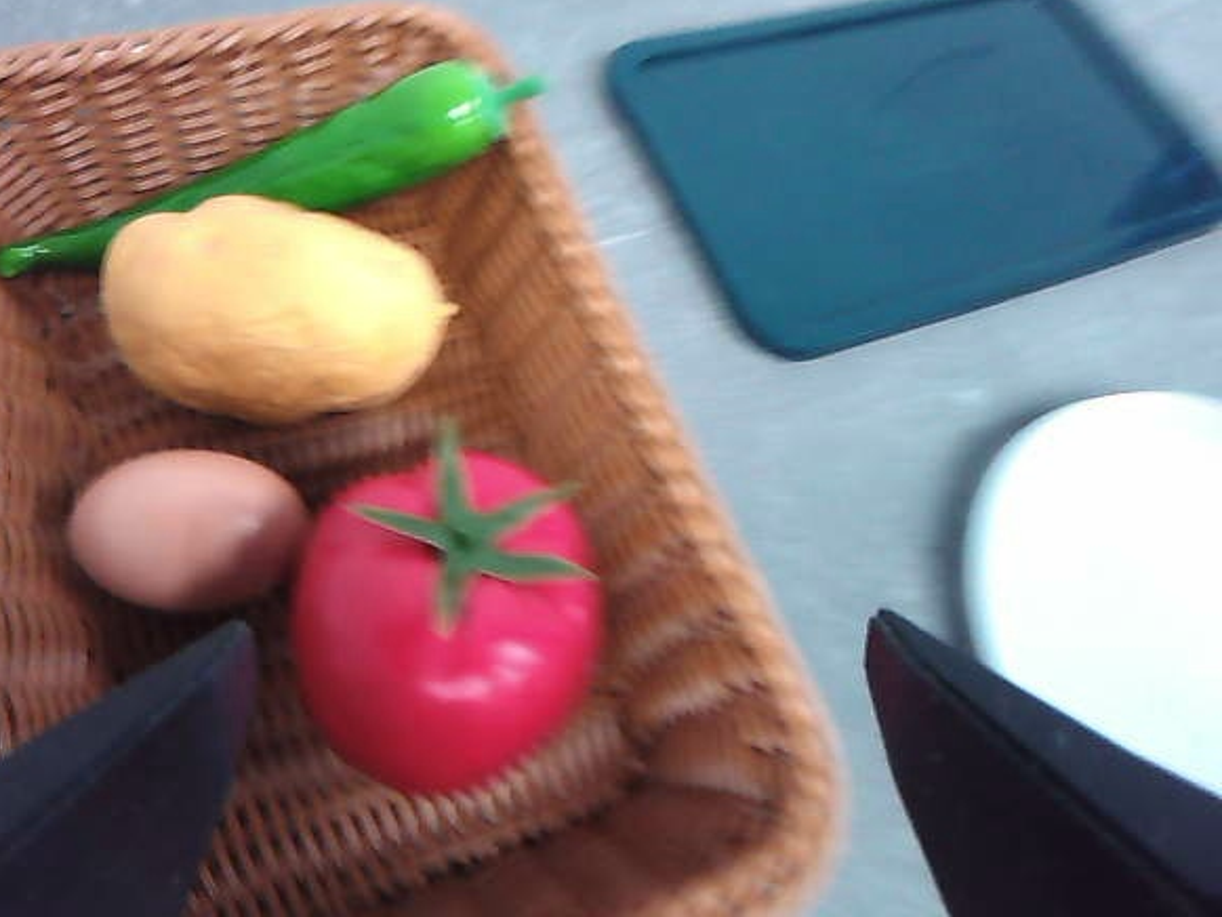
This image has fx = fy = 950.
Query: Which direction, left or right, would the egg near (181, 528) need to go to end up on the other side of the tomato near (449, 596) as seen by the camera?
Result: Right
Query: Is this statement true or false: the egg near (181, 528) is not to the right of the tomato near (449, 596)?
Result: True
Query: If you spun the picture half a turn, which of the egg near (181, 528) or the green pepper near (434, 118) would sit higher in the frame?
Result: The egg
